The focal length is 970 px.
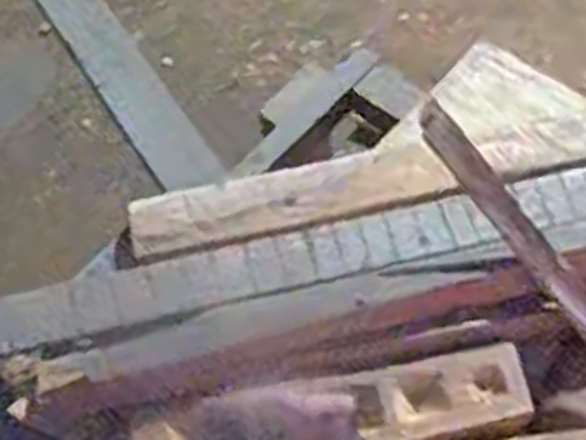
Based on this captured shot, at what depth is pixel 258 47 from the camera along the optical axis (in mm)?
1695

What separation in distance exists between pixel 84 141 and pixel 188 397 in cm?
94.5

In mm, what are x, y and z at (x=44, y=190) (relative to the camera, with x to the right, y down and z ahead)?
(-369, -44, 1519)

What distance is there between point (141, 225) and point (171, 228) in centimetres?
2.2

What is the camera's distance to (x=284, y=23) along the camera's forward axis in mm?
1702

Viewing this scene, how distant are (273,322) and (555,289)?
19.2 centimetres

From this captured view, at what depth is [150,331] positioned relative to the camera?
666mm

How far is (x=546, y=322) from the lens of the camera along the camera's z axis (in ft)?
2.19

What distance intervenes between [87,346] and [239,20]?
1120 mm

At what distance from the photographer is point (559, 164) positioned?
0.72 meters

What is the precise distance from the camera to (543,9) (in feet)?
5.54

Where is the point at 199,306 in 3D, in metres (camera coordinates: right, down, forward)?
(-0.062, 0.059, 0.673)

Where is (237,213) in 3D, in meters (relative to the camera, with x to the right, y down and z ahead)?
(-0.040, -0.005, 0.723)

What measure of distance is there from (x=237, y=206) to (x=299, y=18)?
103.7cm

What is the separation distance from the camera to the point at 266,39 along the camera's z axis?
1.70 meters

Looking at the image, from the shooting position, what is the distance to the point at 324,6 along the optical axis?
1712mm

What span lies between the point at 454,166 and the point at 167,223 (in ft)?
0.70

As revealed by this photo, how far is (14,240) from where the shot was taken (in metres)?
1.51
